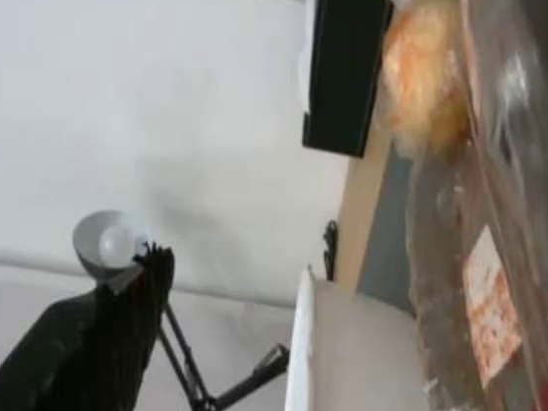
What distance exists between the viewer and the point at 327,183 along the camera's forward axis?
944 mm

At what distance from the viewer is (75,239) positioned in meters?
0.856

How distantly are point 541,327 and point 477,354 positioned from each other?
6.3 cm

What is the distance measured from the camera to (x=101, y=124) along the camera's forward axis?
0.915 m

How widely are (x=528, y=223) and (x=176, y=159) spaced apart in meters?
0.812

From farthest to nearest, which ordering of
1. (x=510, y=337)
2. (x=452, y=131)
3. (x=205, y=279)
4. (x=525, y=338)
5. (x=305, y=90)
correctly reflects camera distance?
(x=205, y=279) → (x=305, y=90) → (x=452, y=131) → (x=510, y=337) → (x=525, y=338)

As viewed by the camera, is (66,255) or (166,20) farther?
(66,255)

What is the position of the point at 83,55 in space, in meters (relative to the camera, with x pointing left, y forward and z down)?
(0.310, 0.852, -0.183)

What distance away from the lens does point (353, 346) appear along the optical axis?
12.48 inches

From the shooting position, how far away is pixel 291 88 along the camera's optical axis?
84.5cm

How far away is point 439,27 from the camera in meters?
0.298

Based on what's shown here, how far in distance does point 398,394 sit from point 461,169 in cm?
11.9

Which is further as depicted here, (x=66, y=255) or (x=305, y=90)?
(x=66, y=255)

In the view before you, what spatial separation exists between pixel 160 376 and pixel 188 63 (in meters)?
0.615

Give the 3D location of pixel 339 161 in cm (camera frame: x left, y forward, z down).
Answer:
(-12.7, 91.6, -6.2)

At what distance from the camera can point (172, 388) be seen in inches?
47.72

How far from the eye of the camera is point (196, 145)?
0.923 meters

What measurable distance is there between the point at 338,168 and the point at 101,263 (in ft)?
1.437

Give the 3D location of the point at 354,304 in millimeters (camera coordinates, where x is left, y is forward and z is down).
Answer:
(-60, 347, 55)

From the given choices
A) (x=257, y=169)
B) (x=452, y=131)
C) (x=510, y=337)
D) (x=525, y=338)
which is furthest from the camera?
(x=257, y=169)

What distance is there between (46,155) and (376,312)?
79.5 cm

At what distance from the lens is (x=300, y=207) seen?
0.977 metres

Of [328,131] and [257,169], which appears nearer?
[328,131]
